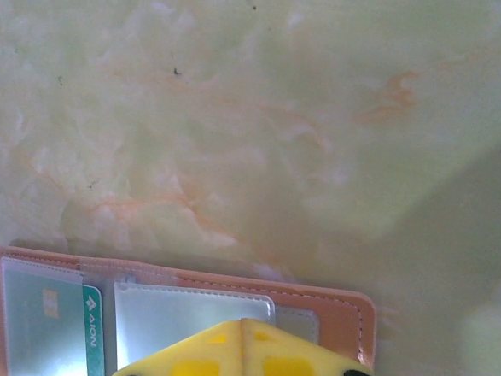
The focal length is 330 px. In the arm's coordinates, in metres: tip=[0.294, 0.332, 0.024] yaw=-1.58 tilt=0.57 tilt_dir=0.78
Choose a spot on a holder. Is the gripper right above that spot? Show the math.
Holder: pixel (326, 308)
Spot straight below the gripper: (255, 322)
Offset right in the picture: about 0.023 m
Offset up in the picture: about 0.007 m
Picture right, in the arm's axes = (cos(yaw), sin(yaw)) = (cos(-1.58), sin(-1.58)) = (-0.009, -1.000)
Picture up, in the arm's axes = (-sin(yaw), cos(yaw)) = (1.000, -0.009)
Move = offset right * picture right + offset up * picture up = 0.023 * (-0.009, -1.000) + 0.007 * (1.000, -0.009) = (0.007, -0.023) m
Target = tip + move = (0.294, 0.332) + (0.007, -0.023) = (0.301, 0.309) m
Length of the move = sqrt(0.007^2 + (-0.023)^2) = 0.024 m
Lined up (within 0.02 m)? 0.024 >= 0.02, so no
